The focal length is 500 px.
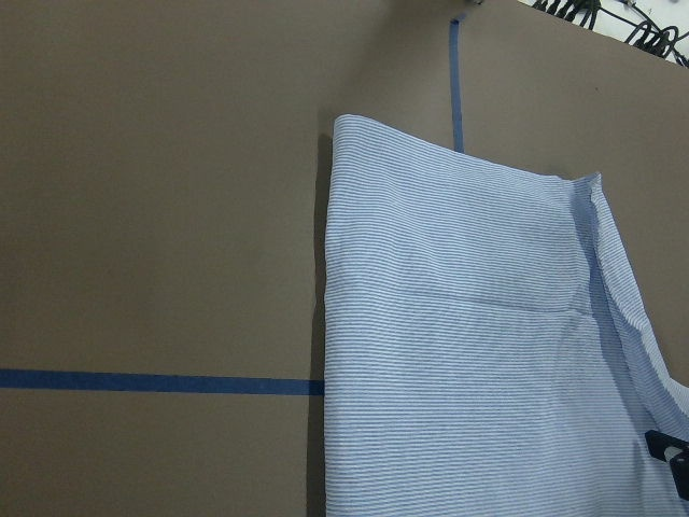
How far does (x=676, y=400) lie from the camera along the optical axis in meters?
0.45

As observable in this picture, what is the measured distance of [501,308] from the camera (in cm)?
40.5

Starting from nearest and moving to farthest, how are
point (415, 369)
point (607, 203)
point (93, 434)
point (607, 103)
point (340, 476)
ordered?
point (93, 434)
point (340, 476)
point (415, 369)
point (607, 203)
point (607, 103)

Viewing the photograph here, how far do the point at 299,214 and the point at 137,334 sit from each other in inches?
5.33

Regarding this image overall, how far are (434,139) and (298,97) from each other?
0.403 ft

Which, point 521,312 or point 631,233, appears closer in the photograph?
point 521,312

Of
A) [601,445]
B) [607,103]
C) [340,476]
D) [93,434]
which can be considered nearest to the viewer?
[93,434]

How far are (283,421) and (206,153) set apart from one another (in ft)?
0.62

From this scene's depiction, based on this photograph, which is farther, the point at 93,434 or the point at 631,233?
the point at 631,233

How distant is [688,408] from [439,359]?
0.854 ft

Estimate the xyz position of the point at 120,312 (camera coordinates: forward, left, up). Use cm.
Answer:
(29.9, 13.4, -3.1)

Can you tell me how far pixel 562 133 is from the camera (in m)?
0.50

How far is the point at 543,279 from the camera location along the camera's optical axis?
431mm

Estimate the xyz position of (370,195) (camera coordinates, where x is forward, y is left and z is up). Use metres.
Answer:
(0.382, -0.020, 0.050)

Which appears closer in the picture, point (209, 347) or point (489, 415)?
point (209, 347)

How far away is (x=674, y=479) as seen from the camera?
400 millimetres

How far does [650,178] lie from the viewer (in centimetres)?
53.2

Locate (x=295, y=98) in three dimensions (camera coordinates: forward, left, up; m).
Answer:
(0.388, 0.038, 0.126)

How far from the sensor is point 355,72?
41.8 centimetres

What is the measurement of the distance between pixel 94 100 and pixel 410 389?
0.945 ft

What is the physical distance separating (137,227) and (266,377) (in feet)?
0.41

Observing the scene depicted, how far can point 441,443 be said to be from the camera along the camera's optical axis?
0.35 meters

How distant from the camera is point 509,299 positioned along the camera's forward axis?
0.41m
